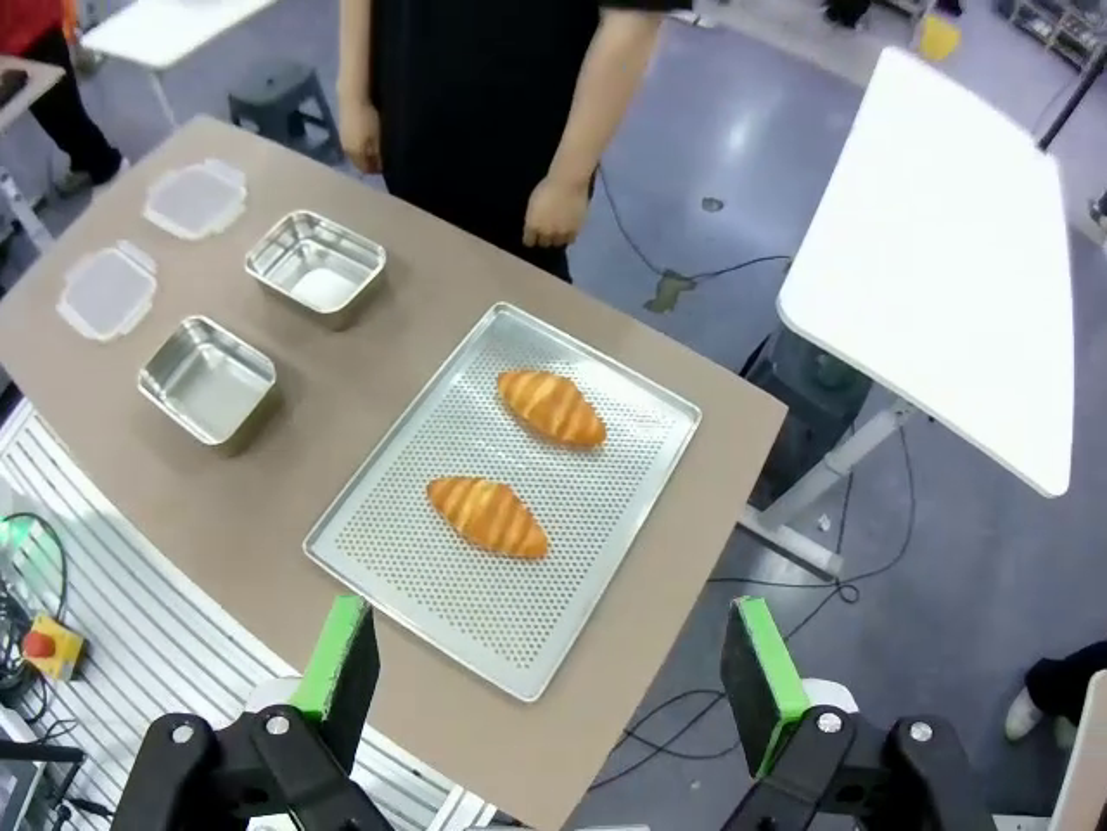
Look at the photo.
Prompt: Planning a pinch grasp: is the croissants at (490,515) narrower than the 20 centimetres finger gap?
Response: Yes.

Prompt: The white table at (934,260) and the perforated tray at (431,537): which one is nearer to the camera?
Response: The perforated tray.

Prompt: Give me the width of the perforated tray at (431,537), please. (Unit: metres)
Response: Around 0.309 metres.

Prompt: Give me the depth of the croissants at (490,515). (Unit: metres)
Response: Around 0.651 metres.

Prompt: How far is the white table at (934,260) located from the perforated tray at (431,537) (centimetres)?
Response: Around 96.8 centimetres.

